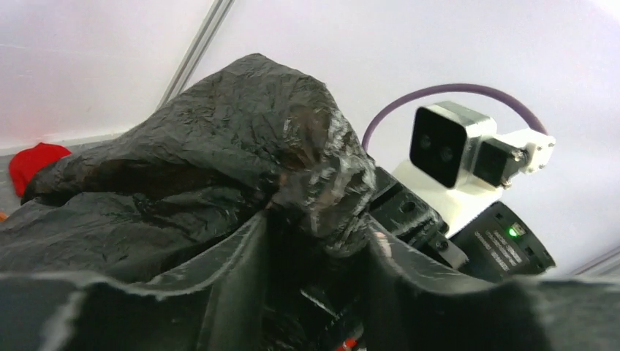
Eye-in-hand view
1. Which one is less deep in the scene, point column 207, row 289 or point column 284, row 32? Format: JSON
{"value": "point column 207, row 289"}
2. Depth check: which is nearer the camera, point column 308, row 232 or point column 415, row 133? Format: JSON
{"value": "point column 308, row 232"}
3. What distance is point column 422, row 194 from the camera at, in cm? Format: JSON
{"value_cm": 19.3}
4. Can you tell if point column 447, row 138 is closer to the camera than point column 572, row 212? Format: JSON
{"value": true}
